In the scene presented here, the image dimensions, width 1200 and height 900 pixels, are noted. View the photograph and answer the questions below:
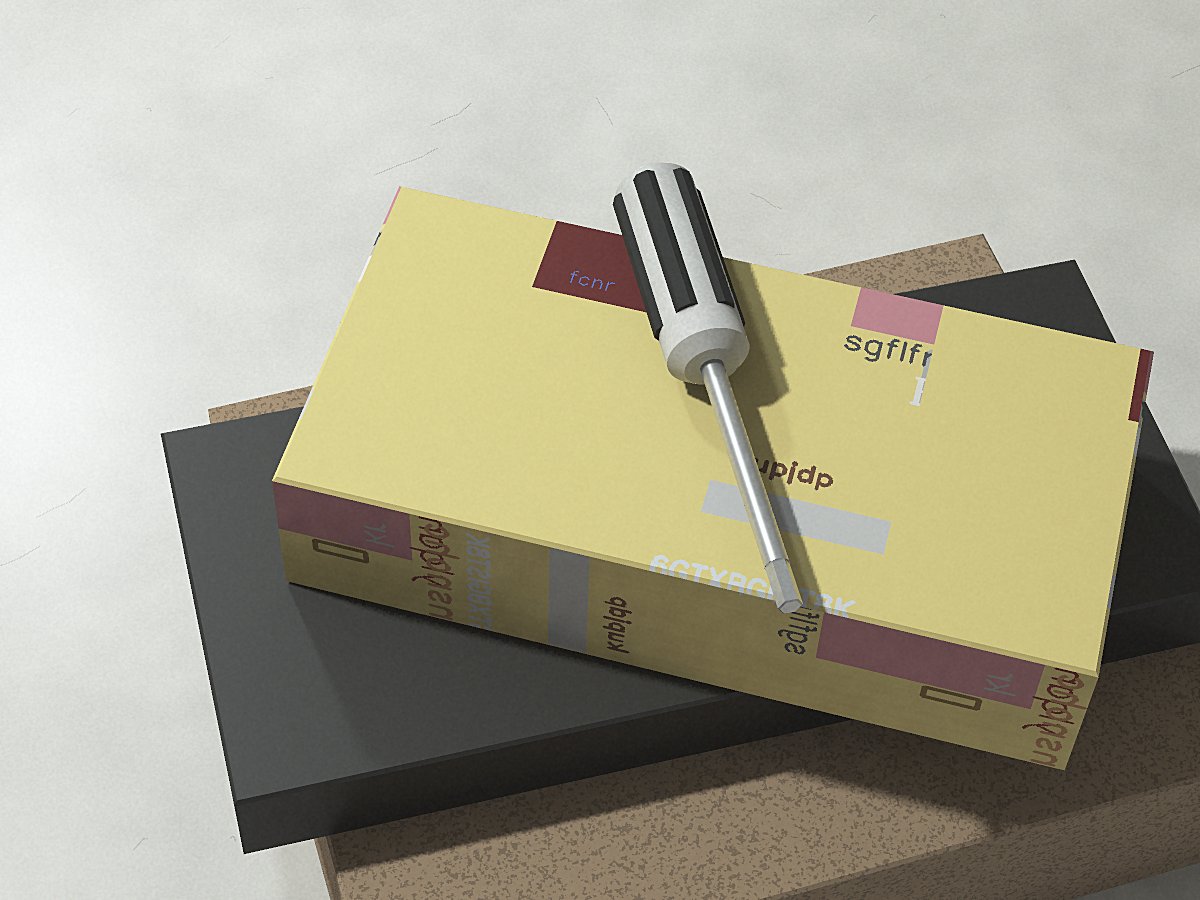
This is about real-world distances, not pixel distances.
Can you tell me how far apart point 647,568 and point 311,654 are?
8.0 centimetres

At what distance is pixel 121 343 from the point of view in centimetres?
66.4

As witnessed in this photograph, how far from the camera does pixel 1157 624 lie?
1.793 ft

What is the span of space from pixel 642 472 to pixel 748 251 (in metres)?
0.194

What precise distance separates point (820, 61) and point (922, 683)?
0.940 ft

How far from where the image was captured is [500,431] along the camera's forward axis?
1.684 feet

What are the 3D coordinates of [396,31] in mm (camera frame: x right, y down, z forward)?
(-61, -126, 738)

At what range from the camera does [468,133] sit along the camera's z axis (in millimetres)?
714

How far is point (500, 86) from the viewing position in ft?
2.380

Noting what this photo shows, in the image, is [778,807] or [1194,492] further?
[1194,492]

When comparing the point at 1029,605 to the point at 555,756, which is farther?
the point at 555,756

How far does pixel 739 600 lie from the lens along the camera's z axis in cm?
49.4

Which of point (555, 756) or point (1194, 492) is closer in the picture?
point (555, 756)

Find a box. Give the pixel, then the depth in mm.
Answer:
(624, 505), 503 mm

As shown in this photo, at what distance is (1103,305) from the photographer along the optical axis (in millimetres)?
681

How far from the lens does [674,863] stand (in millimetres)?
523

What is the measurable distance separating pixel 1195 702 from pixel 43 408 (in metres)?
0.306

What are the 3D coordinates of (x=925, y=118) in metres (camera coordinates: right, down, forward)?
(0.096, -0.098, 0.722)
